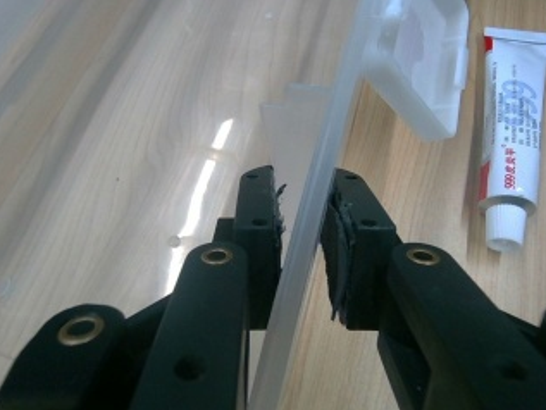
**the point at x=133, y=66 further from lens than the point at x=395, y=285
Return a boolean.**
True

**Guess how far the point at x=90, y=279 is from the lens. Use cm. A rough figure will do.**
Somewhere near 18 centimetres.

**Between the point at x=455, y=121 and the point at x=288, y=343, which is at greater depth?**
It would be the point at x=455, y=121.

